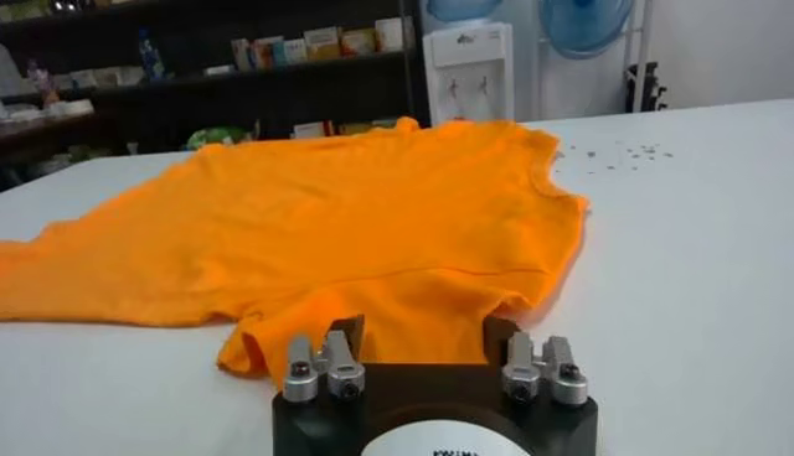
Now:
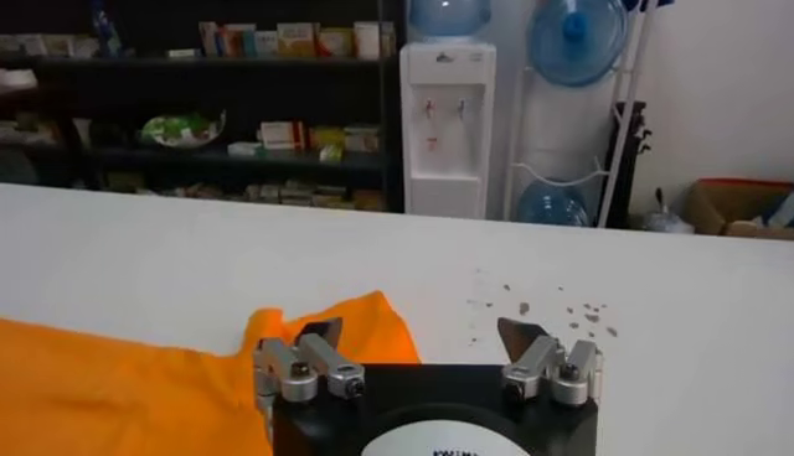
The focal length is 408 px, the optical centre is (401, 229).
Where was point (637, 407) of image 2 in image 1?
[696, 181]
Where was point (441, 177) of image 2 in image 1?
hidden
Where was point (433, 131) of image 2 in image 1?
[459, 108]
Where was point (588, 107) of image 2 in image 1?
[602, 75]
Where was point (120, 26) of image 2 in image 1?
[162, 53]
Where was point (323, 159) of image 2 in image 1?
hidden
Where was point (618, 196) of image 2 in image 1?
hidden
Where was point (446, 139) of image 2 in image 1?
[471, 115]
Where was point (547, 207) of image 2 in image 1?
hidden
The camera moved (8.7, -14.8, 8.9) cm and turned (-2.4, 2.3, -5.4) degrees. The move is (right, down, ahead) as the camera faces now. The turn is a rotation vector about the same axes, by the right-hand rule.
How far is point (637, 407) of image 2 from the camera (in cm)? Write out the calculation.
In image 1: (696, 181)
Lens distortion: small
Without the rotation = (696, 181) rotated by (2.4, -2.3, 5.4) degrees = (677, 192)
Parallax in y = 192 - 407 = -215 px
Pixels from centre = 192 - 229 = -37 px
Depth = (focal length * move down - pixels from centre * move ahead) / parallax = (408 * (-14.8) - (-37) * 8.9) / (-215) = (-6038.4 - (-329.3)) / (-215) = -5709.1 / (-215) = 26.6 cm
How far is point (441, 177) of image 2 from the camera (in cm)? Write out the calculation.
In image 1: hidden, so can't triangulate
Estimated depth ~ 144.6 cm
